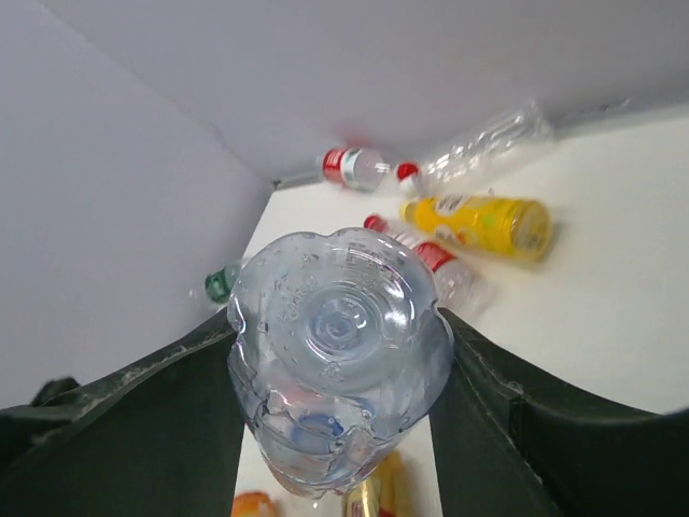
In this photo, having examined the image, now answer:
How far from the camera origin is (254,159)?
38.23 inches

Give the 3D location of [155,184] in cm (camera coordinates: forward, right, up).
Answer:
(86.3, -35.1, 13.7)

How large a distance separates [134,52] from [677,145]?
0.82 metres

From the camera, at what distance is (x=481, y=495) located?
8.3cm

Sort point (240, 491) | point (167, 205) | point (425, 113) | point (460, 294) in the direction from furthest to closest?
point (167, 205)
point (425, 113)
point (240, 491)
point (460, 294)

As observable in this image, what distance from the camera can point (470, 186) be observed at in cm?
63.9

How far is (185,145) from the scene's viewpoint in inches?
35.76

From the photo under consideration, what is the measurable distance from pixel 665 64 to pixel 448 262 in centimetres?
31.5

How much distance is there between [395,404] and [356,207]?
27.01 inches

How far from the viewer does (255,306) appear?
0.11 metres

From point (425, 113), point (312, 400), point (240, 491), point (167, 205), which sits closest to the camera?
point (312, 400)

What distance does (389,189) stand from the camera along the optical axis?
73.9cm

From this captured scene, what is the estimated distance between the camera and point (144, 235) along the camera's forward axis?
84.6 cm

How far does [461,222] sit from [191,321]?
0.59 meters

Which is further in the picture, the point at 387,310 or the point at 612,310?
the point at 612,310

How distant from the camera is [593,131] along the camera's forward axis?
1.822 feet

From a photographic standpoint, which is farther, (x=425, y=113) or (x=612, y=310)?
(x=425, y=113)

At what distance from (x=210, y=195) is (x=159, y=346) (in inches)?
12.22

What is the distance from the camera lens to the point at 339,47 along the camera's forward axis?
0.64 m

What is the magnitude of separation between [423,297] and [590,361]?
39.1 centimetres

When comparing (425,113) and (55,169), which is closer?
(425,113)

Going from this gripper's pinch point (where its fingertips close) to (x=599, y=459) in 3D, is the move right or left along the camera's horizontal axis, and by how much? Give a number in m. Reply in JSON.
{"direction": "right", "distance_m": 0.029}

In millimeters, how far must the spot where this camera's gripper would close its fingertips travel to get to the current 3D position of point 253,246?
816

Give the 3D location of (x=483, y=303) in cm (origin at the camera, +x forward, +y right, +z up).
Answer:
(53.7, 16.1, -5.2)

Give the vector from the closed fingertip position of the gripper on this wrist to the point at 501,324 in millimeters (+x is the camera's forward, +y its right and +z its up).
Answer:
(359, 174, -55)

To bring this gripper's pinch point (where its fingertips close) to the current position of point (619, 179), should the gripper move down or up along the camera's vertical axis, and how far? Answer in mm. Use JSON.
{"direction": "up", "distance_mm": 104}

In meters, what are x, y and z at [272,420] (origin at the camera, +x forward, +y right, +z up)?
(0.108, -0.017, -0.038)
